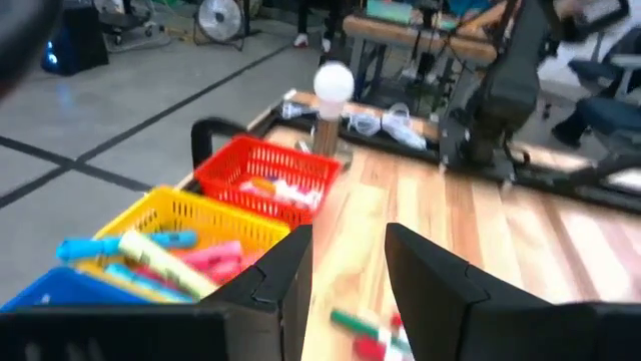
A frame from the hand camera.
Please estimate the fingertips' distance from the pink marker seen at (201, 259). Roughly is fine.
23 centimeters
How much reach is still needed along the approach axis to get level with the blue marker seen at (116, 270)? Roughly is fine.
13 centimeters
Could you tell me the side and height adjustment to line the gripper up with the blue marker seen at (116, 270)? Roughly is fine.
left 18 centimeters / down 10 centimeters
